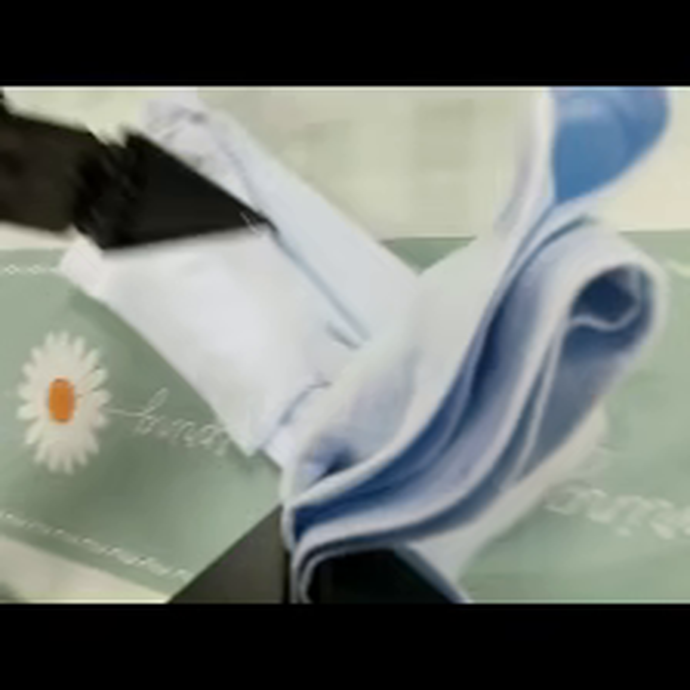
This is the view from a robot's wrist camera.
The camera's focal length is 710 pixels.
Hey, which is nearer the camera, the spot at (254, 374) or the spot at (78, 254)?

Pretty sure it's the spot at (254, 374).

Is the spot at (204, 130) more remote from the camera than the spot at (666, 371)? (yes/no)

yes

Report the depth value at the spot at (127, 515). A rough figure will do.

Roughly 56 cm from the viewpoint.

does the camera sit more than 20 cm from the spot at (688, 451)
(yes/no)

yes

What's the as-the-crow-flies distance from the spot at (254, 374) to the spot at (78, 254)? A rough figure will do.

roughly 22 cm

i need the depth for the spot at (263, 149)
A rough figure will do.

About 51 cm.

